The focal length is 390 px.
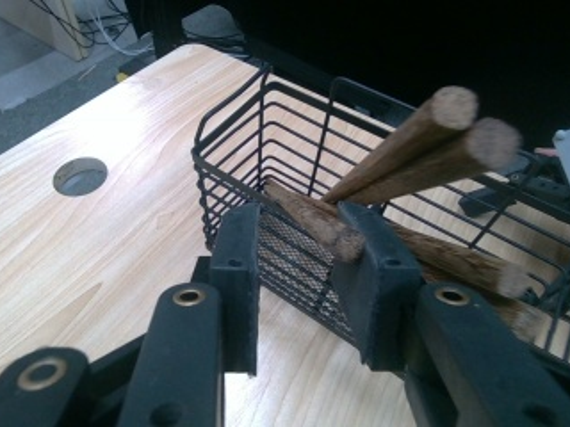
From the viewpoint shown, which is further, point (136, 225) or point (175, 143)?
point (175, 143)

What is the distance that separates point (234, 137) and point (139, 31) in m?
1.183

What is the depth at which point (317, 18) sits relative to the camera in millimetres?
1221

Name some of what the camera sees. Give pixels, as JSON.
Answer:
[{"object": "black wire basket", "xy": [309, 161]}]

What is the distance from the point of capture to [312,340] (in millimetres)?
277

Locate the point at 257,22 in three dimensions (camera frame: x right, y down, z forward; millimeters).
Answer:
(-101, -690, 1382)

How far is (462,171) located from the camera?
69 millimetres

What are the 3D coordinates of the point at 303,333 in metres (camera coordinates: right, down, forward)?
(0.013, 0.087, 0.280)

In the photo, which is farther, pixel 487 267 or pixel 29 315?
pixel 29 315

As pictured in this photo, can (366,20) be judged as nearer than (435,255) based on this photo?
No

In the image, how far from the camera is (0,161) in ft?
1.164

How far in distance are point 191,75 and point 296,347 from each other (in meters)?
0.344

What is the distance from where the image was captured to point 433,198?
37.2cm

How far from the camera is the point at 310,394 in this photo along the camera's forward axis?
10.07 inches

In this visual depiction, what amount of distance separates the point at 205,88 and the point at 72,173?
0.592 ft

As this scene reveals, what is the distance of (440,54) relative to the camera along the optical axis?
3.431 feet

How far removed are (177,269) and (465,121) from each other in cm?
27.2

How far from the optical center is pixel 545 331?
294mm
